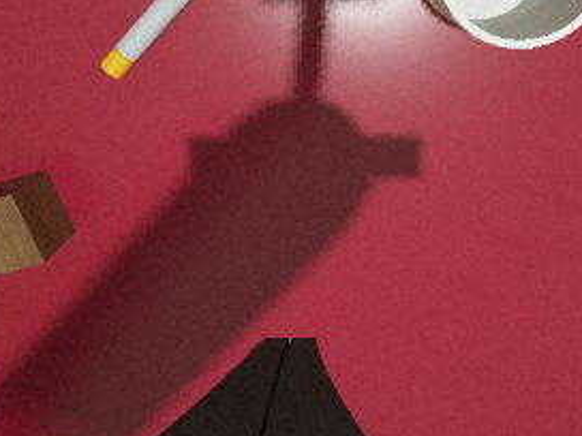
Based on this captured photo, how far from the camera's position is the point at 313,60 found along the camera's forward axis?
318 mm

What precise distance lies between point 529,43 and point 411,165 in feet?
0.393

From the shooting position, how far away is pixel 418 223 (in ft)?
1.146

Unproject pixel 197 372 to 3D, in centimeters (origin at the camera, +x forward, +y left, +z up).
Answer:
(40.3, 5.8, -9.7)

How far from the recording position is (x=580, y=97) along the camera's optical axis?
0.313 meters

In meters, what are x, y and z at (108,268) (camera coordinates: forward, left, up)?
(0.378, 0.107, -0.029)

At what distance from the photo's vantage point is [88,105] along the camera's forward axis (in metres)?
0.339

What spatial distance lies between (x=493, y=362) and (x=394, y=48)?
204mm

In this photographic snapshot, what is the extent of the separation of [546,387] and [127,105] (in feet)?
0.998

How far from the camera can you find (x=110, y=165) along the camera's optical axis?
352 mm

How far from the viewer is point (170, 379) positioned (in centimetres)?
40.7

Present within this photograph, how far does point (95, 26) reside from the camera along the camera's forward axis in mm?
322

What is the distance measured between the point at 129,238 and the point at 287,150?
107 millimetres

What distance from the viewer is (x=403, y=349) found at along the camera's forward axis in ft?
1.259
